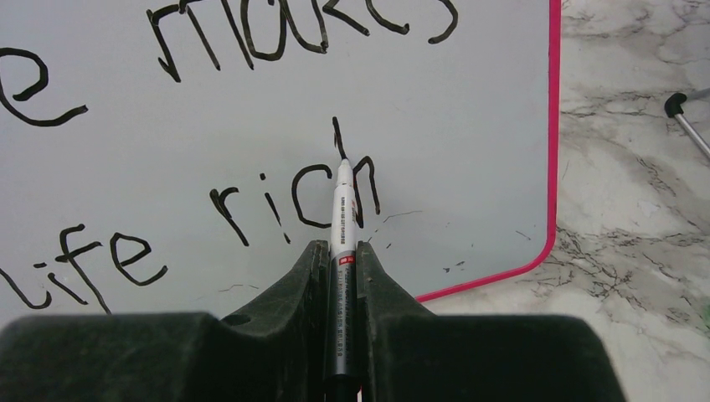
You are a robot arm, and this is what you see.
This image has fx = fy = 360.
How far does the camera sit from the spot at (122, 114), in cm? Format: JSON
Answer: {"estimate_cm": 17.3}
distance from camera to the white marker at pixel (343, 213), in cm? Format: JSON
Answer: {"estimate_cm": 15.5}
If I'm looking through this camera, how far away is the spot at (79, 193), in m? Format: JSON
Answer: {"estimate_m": 0.189}
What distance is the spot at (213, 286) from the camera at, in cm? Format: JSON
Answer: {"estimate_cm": 22.8}
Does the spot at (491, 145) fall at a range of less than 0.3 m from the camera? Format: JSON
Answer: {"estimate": true}
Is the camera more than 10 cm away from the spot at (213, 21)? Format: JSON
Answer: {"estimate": true}
